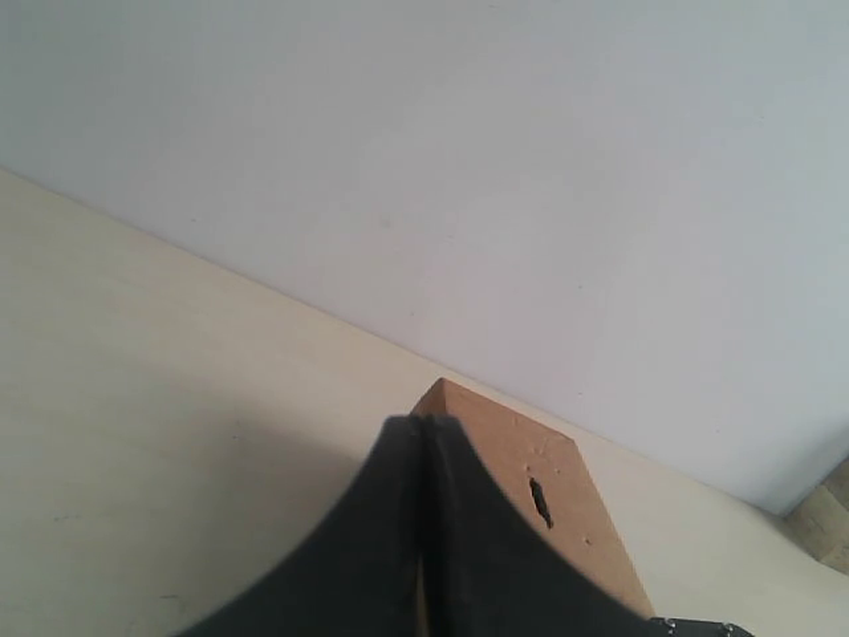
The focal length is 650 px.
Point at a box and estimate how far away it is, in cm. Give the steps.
Location: (584, 532)
Edge pixels: (442, 378), (629, 558)
Apparent span = √((629 − 442)² + (558 − 378)²) = 260 px
Real span ≈ 17.5 cm
Distance from the camera = focal length × real span ÷ apparent span = 650 × 17.5 ÷ 260 = 43.8 cm
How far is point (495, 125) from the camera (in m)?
0.639
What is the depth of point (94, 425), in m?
0.421
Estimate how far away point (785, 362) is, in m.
0.821
